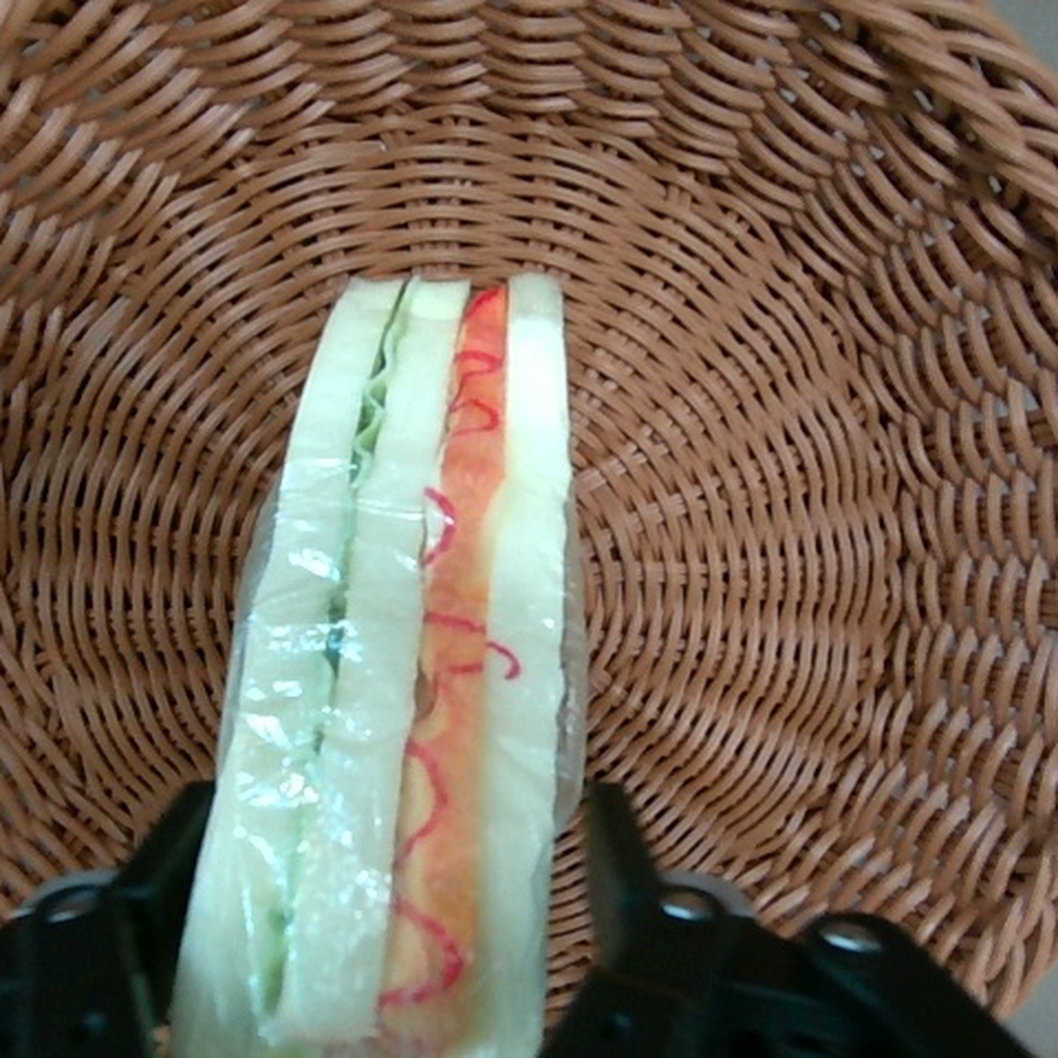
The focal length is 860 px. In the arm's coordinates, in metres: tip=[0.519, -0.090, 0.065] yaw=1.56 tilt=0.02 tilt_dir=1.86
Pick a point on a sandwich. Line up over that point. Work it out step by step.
Sandwich: at (404, 686)
Spot straight below the gripper: (412, 814)
Error right in the picture ≈ 0.001 m
Error up in the picture ≈ 0.036 m
Picture right, in the arm's axes = (cos(yaw), sin(yaw)) = (cos(1.56), sin(1.56)) = (0.011, 1.000)
Picture up, in the arm's axes = (-sin(yaw), cos(yaw)) = (-1.000, 0.011)
Move = error right × picture right + error up × picture up = 0.001 × (0.011, 1.000) + 0.036 × (-1.000, 0.011) = (-0.036, 0.001) m
New position = tip + move = (0.519, -0.090) + (-0.036, 0.001) = (0.483, -0.089) m
Distance to move = √((-0.036)² + 0.001²) = 0.036 m
Lined up before the move (within 0.02 m)? 0.036 ≥ 0.02, so no
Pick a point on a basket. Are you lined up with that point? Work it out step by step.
Basket: at (911, 552)
Spot straight below the gripper: (412, 814)
Error right in the picture ≈ 0.122 m
Error up in the picture ≈ 0.039 m
Picture right, in the arm's axes = (cos(yaw), sin(yaw)) = (cos(1.56), sin(1.56)) = (0.011, 1.000)
Picture up, in the arm's axes = (-sin(yaw), cos(yaw)) = (-1.000, 0.011)
Move = error right × picture right + error up × picture up = 0.122 × (0.011, 1.000) + 0.039 × (-1.000, 0.011) = (-0.038, 0.122) m
New position = tip + move = (0.519, -0.090) + (-0.038, 0.122) = (0.481, 0.032) m
Distance to move = √((-0.038)² + 0.122²) = 0.128 m
Lined up (within 0.02 m)? 0.128 ≥ 0.02, so no
